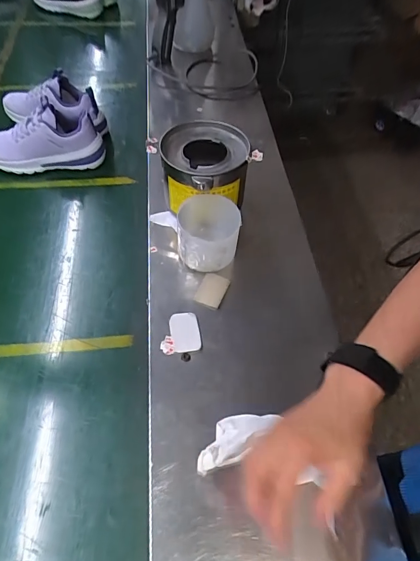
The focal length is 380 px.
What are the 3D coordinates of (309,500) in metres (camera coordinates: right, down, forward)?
(0.076, 0.169, 0.289)

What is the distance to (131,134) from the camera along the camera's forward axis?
0.782m

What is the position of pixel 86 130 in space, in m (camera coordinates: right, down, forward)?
(-0.226, -0.273, 0.687)

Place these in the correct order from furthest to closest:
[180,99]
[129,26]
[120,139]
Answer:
[129,26] > [180,99] > [120,139]

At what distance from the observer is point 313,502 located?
28.9 centimetres

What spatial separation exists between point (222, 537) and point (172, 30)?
950 millimetres

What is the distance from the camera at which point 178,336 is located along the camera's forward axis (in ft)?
1.701

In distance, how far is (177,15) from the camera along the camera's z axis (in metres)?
0.772

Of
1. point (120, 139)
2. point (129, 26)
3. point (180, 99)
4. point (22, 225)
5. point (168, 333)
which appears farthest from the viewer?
point (129, 26)

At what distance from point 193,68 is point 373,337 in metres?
0.883

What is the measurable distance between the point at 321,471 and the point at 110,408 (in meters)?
0.295

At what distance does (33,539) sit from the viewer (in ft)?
1.343

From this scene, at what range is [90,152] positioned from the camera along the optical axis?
71.4cm

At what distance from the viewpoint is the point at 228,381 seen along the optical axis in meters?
0.495

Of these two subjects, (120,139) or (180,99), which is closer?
(120,139)

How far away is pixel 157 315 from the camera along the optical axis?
535 millimetres

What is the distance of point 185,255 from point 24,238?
29.4 cm

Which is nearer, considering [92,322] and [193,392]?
[193,392]

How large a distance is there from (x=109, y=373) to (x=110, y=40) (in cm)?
101.2

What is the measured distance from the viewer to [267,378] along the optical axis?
501 mm

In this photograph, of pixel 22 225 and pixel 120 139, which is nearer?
pixel 22 225

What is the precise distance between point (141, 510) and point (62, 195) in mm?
546

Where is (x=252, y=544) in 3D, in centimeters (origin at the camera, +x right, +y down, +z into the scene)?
(4.5, 27.5, 39.2)
